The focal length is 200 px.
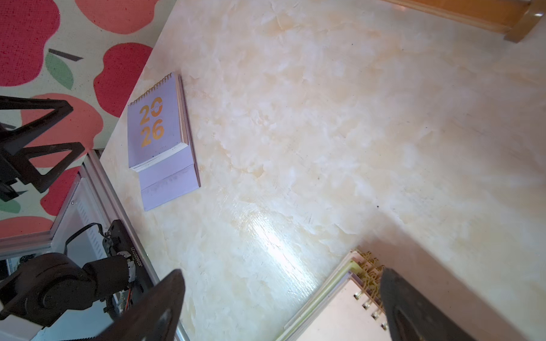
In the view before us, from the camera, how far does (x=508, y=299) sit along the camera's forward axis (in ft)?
0.56

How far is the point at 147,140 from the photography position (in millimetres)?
400

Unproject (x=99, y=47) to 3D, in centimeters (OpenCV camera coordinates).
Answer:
(-36.0, -23.8, 42.7)

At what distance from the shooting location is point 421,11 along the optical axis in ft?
0.70

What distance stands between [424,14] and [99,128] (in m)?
0.67

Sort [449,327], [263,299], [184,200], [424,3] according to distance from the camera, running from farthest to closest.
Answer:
1. [184,200]
2. [263,299]
3. [424,3]
4. [449,327]

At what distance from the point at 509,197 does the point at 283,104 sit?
0.824ft

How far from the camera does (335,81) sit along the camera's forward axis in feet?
0.83

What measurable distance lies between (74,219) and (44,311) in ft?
1.15

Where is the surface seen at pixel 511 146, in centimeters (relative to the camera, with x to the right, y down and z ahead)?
(21.6, -2.0, 17.6)

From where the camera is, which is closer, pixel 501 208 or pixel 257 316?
pixel 501 208

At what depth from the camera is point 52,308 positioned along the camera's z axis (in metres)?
0.28

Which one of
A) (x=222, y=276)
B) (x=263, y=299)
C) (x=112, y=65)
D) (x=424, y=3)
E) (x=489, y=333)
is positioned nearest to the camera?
(x=489, y=333)

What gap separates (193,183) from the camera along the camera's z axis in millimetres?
351

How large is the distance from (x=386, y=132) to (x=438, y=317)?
0.632ft

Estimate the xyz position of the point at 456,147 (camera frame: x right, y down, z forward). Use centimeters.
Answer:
(18.2, -2.2, 19.4)

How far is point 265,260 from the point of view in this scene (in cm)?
28.2

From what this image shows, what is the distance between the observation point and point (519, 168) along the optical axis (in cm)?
17.3

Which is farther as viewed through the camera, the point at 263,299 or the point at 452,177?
the point at 263,299

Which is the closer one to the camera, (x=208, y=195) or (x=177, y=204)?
(x=208, y=195)

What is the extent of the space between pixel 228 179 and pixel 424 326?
0.28 metres

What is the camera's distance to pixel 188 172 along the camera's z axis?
0.36 m

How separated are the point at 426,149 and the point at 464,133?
0.03 meters
